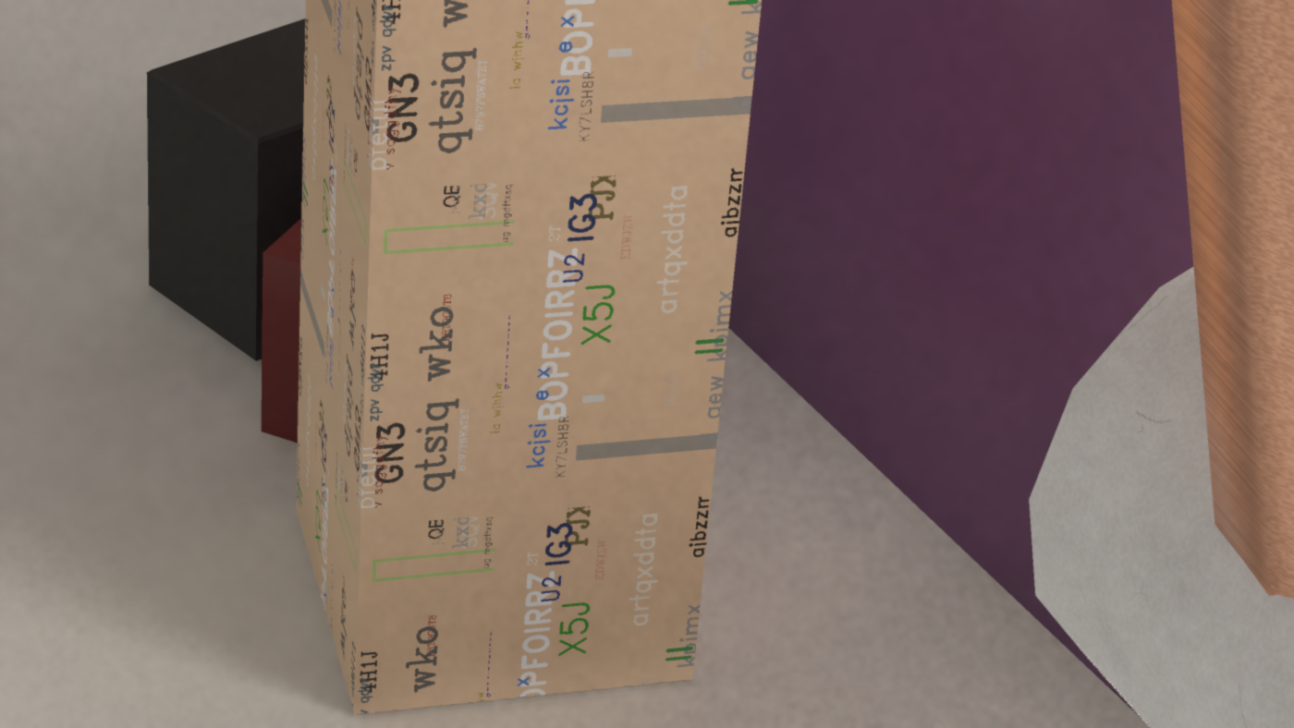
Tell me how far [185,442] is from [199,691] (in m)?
0.086

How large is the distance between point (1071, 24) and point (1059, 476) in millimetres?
166

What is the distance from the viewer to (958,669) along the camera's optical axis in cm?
66.6

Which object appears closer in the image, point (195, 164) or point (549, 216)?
point (549, 216)

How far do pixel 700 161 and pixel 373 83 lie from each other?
0.063m

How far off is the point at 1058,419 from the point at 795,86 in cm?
10.6

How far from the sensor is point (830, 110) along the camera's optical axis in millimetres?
709

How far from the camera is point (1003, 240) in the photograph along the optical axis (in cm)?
66.2

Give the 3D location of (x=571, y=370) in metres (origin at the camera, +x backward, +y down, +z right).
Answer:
(-0.608, 0.001, -0.014)

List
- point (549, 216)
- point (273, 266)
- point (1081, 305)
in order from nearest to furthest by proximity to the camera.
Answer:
point (549, 216) < point (1081, 305) < point (273, 266)

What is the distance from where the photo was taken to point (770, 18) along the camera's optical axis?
722 millimetres

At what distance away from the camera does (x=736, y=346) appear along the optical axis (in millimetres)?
763

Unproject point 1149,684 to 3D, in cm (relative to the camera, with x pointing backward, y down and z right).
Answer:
(-47.1, 4.6, 7.2)

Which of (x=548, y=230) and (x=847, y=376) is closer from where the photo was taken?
(x=548, y=230)

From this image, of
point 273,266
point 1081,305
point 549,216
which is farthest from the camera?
point 273,266

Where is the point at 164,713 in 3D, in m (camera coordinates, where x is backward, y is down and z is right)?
(-0.636, 0.068, -0.093)

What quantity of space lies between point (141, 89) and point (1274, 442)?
1.575ft

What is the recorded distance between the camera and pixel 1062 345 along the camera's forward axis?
25.68 inches

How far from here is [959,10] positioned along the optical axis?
65.8cm

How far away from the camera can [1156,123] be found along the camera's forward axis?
2.001ft

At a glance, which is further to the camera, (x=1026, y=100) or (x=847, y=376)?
(x=847, y=376)

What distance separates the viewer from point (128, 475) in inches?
27.64

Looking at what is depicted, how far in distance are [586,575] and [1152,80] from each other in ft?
0.468
